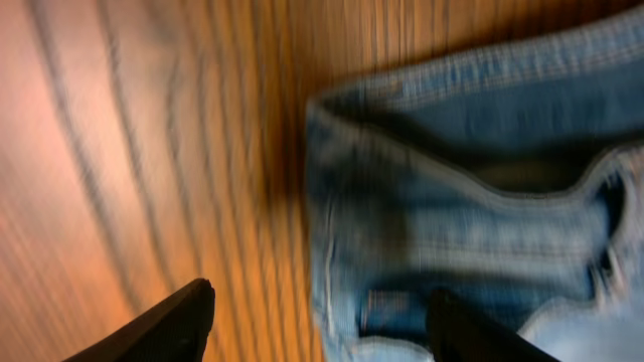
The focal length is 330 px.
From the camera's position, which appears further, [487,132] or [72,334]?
[72,334]

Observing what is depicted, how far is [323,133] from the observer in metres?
0.112

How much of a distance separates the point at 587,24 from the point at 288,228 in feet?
0.412

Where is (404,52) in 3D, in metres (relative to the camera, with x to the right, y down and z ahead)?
(0.026, -0.042, 0.105)

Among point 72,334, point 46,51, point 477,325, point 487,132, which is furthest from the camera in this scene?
point 72,334

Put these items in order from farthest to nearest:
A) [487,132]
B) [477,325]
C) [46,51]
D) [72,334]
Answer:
1. [72,334]
2. [487,132]
3. [46,51]
4. [477,325]

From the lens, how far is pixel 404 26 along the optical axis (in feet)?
0.335

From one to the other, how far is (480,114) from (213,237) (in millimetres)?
107

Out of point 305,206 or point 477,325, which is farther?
point 305,206

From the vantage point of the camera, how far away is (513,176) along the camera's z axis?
0.383ft

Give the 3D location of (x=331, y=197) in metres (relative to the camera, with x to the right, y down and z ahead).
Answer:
(0.003, 0.006, 0.121)

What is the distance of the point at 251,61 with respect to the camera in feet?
0.331

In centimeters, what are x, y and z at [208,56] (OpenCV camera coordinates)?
(-3.5, -3.8, 9.9)

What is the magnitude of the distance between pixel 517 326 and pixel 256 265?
0.112 m

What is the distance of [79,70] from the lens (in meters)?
0.096

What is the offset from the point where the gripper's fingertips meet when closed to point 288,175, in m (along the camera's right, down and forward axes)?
(-0.012, -0.036, 0.023)

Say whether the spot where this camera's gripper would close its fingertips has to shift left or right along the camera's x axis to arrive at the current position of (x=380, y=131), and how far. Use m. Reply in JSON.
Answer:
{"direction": "right", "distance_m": 0.021}

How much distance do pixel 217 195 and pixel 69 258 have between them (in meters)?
0.062

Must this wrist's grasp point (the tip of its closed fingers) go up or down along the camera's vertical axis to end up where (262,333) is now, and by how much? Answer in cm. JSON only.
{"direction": "down", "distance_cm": 3.6}

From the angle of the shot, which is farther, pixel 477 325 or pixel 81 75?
pixel 81 75

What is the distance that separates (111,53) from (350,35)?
0.235 ft

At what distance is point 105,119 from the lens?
10.3 centimetres

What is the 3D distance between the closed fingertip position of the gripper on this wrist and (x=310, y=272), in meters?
0.044

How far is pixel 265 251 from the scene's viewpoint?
131mm

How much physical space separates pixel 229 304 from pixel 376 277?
0.064 metres

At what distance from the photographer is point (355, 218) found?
124 millimetres

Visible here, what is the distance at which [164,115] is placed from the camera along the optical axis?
104 millimetres
